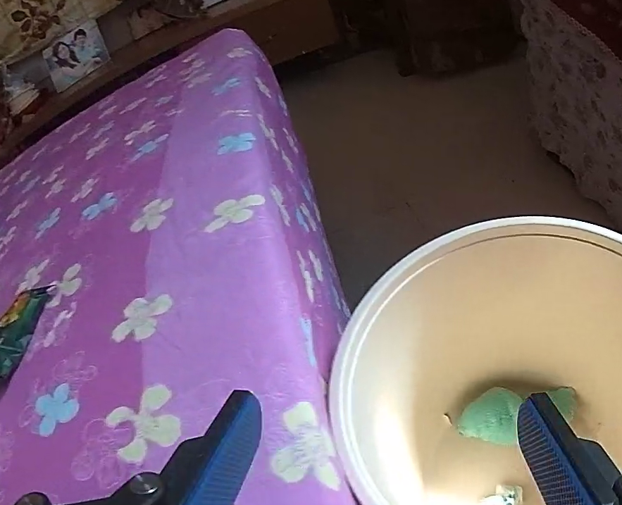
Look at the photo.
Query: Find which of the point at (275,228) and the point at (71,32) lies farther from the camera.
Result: the point at (71,32)
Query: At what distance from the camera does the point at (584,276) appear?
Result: ~29.3 centimeters
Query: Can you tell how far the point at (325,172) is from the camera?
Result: ~108.6 centimeters
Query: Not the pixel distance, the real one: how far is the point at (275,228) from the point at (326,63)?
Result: ~154.5 centimeters
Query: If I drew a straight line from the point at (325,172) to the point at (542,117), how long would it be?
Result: ~54.1 centimeters
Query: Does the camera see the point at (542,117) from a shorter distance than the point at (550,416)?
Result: no
